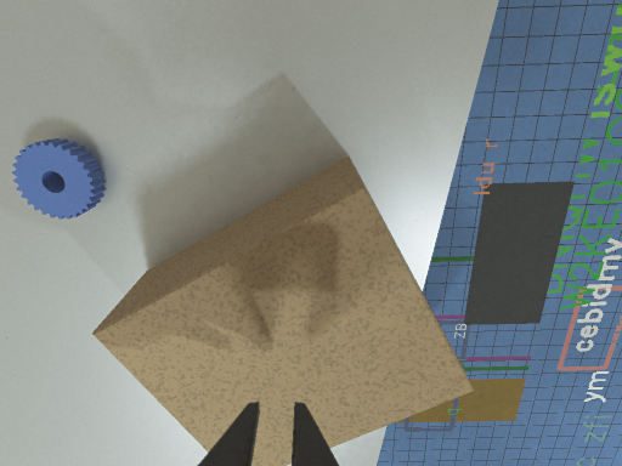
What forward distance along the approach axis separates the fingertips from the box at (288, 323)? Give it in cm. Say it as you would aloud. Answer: Two centimetres.
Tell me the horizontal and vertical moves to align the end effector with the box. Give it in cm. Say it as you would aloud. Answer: Right: zero centimetres / up: two centimetres.
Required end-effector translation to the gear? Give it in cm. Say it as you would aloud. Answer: Left: ten centimetres / up: six centimetres / forward: six centimetres.
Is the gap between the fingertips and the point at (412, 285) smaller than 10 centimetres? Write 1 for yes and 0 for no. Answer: 1
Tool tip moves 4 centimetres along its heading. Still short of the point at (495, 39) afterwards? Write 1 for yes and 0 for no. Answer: 1
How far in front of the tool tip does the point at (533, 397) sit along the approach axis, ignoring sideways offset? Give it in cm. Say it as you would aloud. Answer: Seven centimetres.
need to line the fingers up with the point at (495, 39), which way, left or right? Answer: Right.
